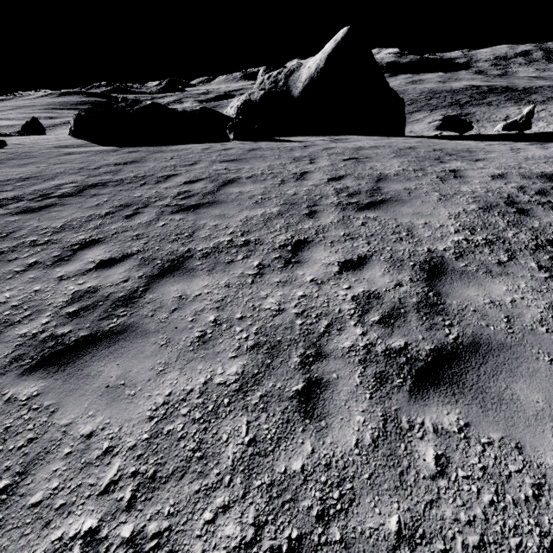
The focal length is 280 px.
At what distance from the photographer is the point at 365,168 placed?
822 centimetres

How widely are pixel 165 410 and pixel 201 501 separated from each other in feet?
2.81

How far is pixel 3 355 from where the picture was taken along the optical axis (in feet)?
10.8

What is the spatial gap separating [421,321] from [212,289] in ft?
9.14

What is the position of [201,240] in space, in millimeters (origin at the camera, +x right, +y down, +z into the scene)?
(-1419, -681, 5250)

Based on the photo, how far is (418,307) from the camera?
3.49 m

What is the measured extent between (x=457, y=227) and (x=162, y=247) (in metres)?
5.42

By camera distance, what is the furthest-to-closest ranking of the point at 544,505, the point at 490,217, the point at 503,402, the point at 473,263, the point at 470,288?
the point at 490,217 > the point at 473,263 > the point at 470,288 > the point at 503,402 > the point at 544,505

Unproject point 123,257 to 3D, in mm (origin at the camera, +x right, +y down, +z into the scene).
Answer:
(-2724, -330, 4910)

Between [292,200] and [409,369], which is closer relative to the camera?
[409,369]

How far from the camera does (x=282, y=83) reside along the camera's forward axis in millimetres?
20203

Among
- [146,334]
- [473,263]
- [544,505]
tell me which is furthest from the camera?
[473,263]

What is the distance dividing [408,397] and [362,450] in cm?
69

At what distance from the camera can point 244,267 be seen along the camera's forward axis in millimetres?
4457

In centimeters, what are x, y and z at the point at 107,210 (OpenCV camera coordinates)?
(-410, -160, 671)

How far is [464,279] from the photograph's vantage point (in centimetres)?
386

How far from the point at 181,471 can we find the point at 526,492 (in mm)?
2553

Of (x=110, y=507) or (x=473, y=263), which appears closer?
(x=110, y=507)

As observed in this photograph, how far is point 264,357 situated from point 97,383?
1.78m

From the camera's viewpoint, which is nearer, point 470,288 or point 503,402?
point 503,402

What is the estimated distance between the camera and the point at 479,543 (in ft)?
5.84

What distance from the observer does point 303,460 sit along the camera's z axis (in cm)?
222

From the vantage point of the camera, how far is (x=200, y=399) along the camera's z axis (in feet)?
8.79
